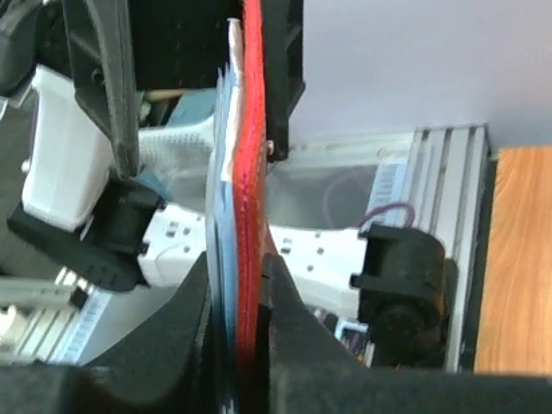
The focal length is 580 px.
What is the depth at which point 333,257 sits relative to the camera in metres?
0.479

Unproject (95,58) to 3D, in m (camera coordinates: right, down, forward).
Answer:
(-0.064, -0.053, 0.201)

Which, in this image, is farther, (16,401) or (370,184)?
(370,184)

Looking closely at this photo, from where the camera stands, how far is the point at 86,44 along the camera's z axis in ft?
0.648

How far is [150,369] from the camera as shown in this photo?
0.076m

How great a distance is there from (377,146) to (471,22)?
20.9 cm

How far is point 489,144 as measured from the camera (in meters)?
0.739

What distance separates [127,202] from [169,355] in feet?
1.515

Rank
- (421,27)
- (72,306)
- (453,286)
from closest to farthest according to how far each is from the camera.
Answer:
(453,286) → (421,27) → (72,306)

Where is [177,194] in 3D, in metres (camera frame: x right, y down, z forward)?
(-0.150, -0.020, 0.868)

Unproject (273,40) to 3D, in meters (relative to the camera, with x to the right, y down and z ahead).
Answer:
(-0.001, -0.050, 0.171)

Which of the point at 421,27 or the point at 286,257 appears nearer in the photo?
the point at 286,257

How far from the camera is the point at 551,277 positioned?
1.844 feet

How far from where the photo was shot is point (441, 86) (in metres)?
0.699

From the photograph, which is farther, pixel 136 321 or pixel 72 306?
pixel 72 306

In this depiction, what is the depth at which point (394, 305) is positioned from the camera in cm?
45.6

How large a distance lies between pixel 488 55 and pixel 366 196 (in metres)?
0.218

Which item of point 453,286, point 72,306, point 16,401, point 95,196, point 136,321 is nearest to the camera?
point 16,401

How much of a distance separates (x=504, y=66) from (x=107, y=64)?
585 millimetres

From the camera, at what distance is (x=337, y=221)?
2.365 ft

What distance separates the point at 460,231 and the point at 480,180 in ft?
0.256

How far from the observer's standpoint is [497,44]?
63.3 centimetres

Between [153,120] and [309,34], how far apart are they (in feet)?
1.151
